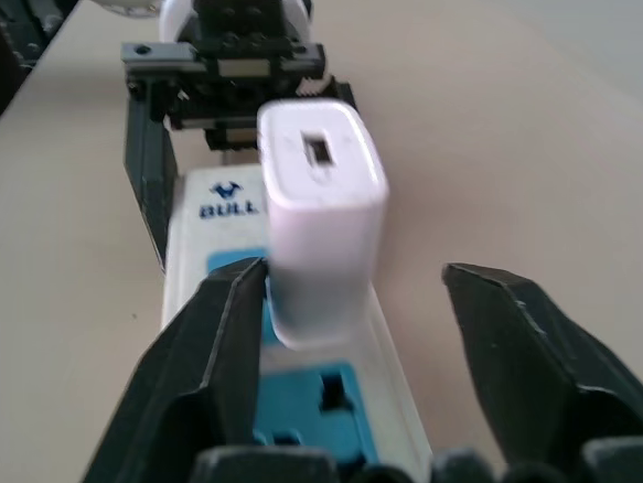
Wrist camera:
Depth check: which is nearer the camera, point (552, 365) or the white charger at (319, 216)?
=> Point (552, 365)
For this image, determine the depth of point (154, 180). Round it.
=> 15 cm
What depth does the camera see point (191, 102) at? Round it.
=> 18 cm
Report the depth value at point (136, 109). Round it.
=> 17 cm
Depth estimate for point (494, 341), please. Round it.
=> 8 cm
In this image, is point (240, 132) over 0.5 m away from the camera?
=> No
